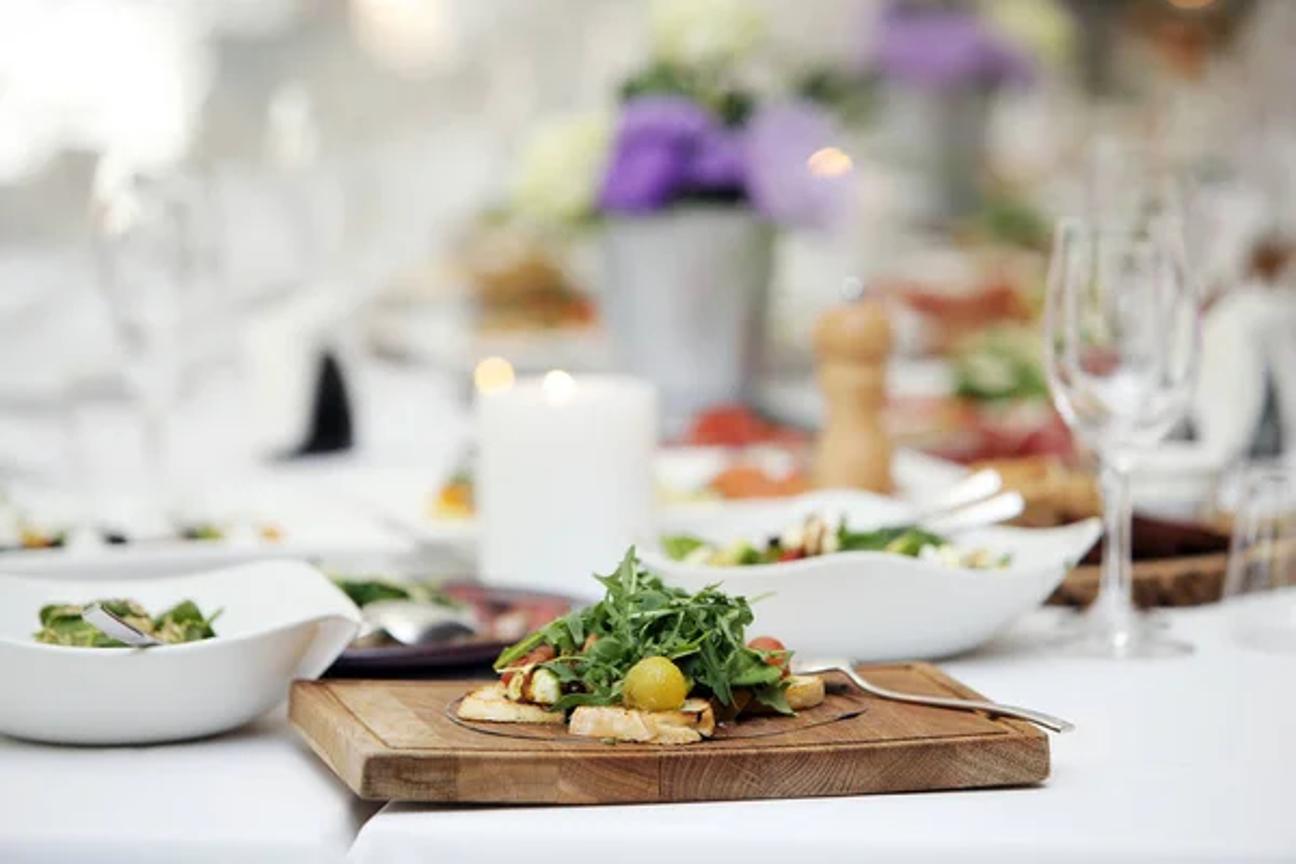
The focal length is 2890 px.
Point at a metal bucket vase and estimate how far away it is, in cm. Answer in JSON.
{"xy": [687, 303], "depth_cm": 235.4}
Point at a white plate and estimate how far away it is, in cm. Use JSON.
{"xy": [878, 579], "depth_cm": 138.1}
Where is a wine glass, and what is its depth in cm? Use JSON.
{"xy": [1119, 387], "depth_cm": 146.3}
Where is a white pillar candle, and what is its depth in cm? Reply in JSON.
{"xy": [562, 478], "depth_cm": 159.6}
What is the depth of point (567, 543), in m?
1.598
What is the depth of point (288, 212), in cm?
220.9
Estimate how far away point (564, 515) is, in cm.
159.8
